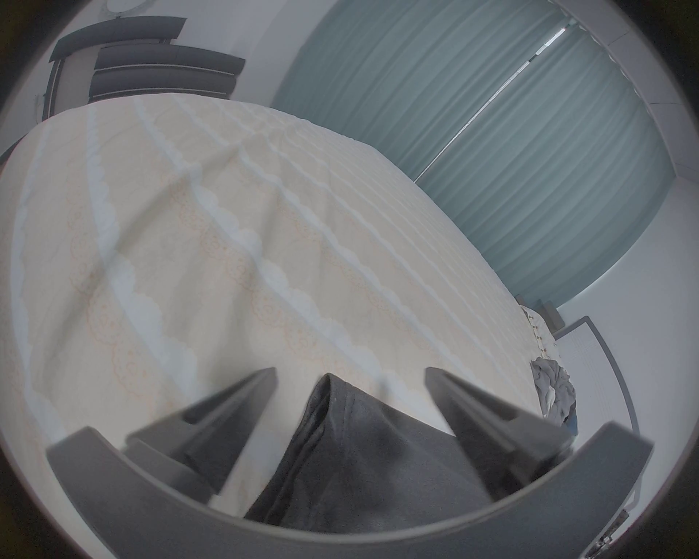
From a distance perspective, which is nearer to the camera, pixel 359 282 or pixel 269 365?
pixel 269 365

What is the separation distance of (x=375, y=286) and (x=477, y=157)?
1.486 metres

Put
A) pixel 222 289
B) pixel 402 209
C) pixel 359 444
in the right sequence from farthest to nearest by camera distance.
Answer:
pixel 402 209, pixel 222 289, pixel 359 444

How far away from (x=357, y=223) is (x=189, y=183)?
0.581ft

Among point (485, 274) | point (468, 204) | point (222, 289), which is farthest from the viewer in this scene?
point (468, 204)

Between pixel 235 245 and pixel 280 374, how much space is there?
83mm

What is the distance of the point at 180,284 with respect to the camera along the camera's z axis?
0.076m

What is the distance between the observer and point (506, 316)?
0.501m

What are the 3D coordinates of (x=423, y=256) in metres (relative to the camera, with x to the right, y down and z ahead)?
(0.124, -0.039, 0.299)

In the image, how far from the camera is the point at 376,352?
13.1 centimetres

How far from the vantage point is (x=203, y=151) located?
0.452 ft

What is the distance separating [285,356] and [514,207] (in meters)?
1.662

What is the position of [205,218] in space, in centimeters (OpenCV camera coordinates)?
(-9.6, -4.1, 10.5)

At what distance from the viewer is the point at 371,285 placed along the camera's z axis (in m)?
0.171

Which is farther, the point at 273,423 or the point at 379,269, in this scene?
the point at 379,269

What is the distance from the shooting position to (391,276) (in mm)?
203

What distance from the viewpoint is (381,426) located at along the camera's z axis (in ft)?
0.269

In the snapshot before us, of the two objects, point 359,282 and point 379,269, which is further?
point 379,269

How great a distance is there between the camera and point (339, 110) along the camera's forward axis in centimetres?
121.8

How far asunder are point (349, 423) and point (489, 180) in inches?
62.70

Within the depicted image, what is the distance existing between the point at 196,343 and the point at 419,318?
0.186 m

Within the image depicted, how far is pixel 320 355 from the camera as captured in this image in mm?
107

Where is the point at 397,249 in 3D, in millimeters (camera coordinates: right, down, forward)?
(67, -42, 252)
